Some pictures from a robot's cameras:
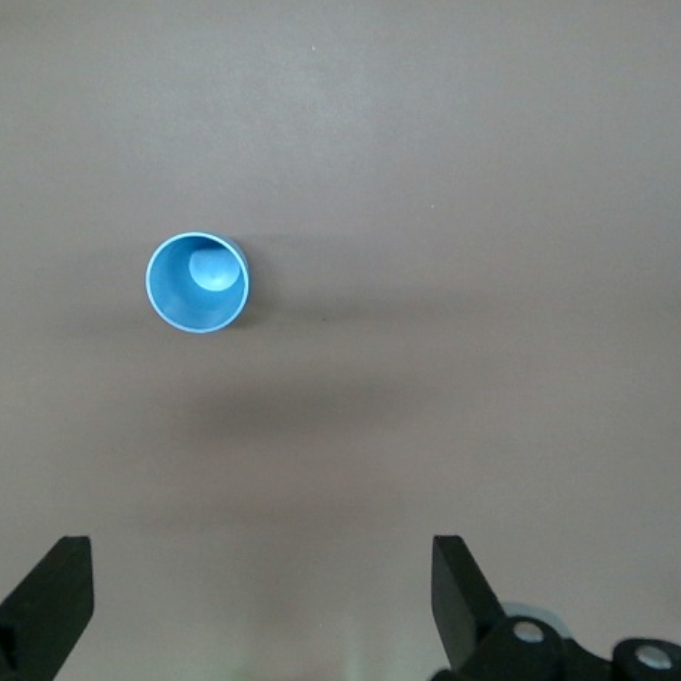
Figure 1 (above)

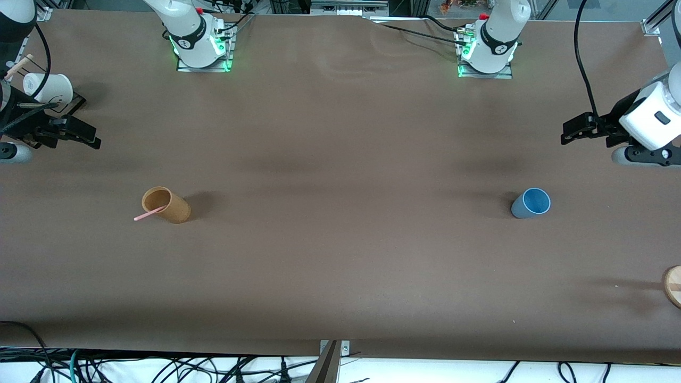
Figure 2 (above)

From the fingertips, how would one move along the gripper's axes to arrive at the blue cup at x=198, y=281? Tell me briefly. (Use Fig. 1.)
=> 3.4 inches left, 2.9 inches up and 15.1 inches forward from the fingertips.
